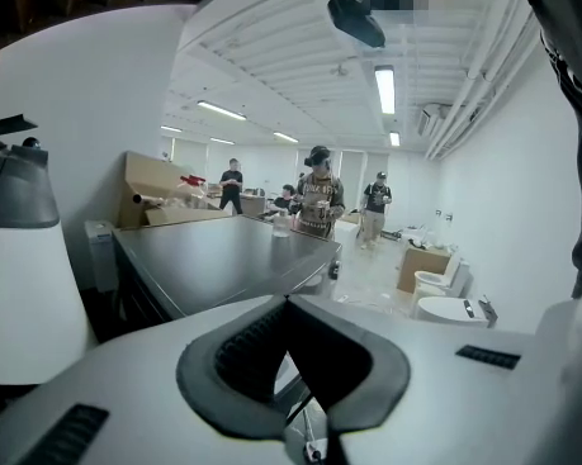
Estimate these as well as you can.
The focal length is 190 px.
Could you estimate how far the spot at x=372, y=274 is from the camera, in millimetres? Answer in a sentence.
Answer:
The distance between the lens and the spot at x=372, y=274 is 3135 mm.
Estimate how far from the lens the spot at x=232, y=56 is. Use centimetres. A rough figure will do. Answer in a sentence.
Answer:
The estimated depth of the spot at x=232, y=56 from the camera is 180 cm.
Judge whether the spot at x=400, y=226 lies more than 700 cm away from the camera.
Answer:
No.
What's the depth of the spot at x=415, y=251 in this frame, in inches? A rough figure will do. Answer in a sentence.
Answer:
The spot at x=415, y=251 sits 96 in from the camera.
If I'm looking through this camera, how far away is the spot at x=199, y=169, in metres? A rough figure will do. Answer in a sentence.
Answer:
In this image, the depth of the spot at x=199, y=169 is roughly 4.98 m.
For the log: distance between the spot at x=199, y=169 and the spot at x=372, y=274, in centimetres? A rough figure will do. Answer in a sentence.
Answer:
The spot at x=199, y=169 and the spot at x=372, y=274 are 511 cm apart.
